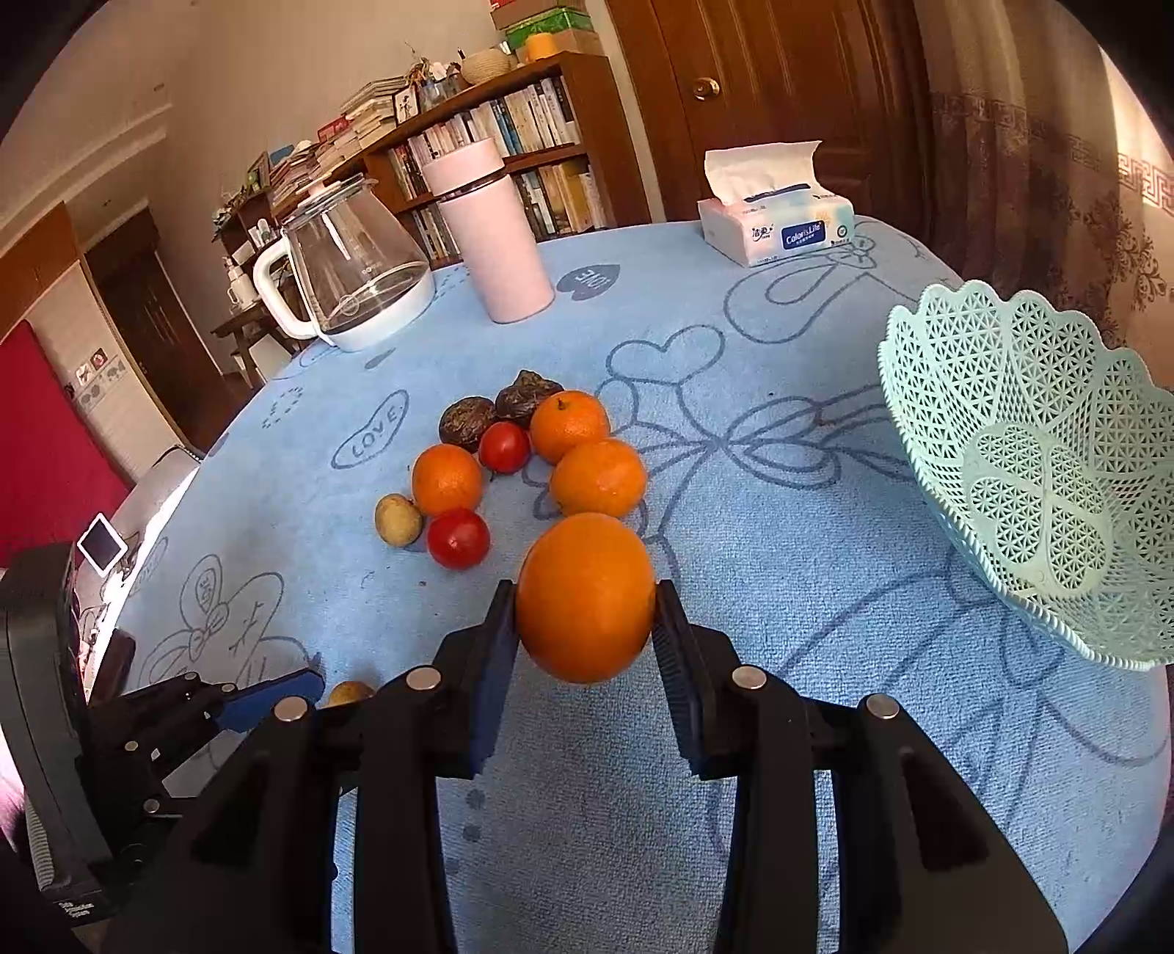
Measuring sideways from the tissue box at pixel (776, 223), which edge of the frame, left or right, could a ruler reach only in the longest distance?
left
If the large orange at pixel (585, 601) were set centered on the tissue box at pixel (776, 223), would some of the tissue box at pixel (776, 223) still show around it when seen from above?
yes
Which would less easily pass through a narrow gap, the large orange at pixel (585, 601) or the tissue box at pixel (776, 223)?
the tissue box
